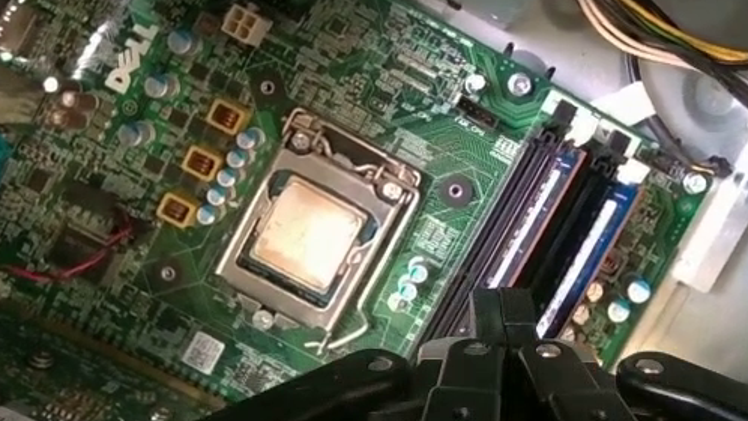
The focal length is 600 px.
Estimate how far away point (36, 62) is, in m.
0.203
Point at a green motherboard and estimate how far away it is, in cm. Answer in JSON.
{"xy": [206, 53], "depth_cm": 20.5}
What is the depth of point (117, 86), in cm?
20.5
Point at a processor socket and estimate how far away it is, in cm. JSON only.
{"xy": [329, 211], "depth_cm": 20.4}
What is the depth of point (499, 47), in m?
0.217
